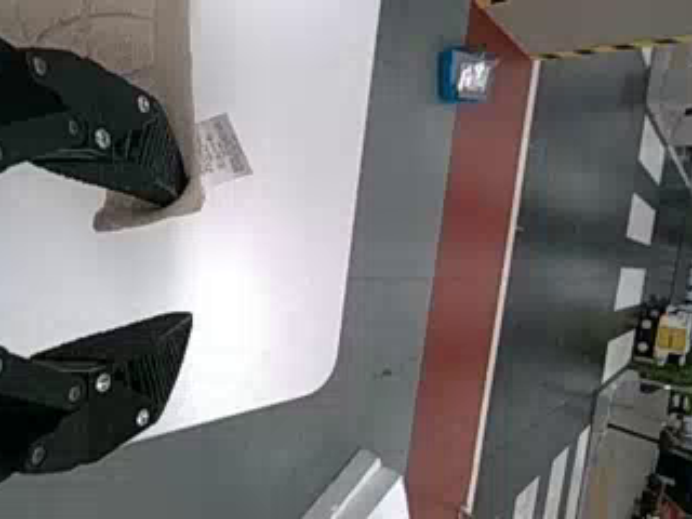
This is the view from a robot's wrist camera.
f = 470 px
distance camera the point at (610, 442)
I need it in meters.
6.15 meters
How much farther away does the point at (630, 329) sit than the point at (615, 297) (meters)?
1.10 meters
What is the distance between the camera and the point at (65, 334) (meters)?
0.29 meters
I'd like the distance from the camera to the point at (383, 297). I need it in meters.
1.94 meters
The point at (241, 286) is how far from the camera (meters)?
0.39 meters
